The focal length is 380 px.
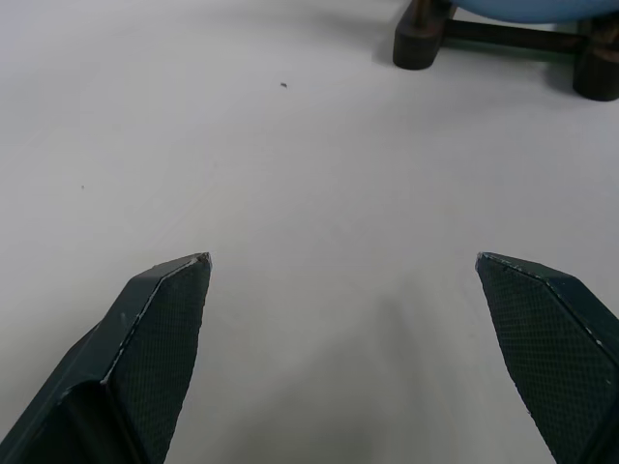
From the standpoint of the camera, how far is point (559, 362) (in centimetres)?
6.9

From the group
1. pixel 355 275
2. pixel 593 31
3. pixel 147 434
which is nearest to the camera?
pixel 147 434

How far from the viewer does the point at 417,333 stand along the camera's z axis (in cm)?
11.4

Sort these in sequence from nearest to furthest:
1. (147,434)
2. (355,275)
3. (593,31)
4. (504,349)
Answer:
1. (147,434)
2. (504,349)
3. (355,275)
4. (593,31)

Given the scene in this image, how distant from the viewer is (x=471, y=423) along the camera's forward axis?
0.308 ft

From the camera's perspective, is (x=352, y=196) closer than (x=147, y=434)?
No

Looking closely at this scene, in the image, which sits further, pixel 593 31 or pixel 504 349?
pixel 593 31

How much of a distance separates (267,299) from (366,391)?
41 mm

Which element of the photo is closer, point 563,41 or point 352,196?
point 352,196

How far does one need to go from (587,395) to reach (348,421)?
56 millimetres

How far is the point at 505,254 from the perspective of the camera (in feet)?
0.417

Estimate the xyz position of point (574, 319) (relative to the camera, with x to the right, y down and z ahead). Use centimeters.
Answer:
(4.6, 1.5, 6.5)

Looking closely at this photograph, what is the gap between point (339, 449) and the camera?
0.095 m

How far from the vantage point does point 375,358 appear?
0.364ft

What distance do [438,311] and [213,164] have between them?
10.9 centimetres

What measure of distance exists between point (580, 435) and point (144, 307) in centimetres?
7.7

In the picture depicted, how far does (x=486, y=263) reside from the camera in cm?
9.5

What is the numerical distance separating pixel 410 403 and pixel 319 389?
25mm

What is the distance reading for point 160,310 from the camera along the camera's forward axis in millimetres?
72

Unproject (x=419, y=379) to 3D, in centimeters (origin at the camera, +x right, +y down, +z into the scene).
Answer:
(3.0, 4.0, 10.5)

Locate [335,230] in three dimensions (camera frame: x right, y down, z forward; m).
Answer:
(0.009, -0.001, 0.142)

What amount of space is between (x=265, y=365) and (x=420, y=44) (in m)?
0.179

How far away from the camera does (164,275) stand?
7.7 centimetres
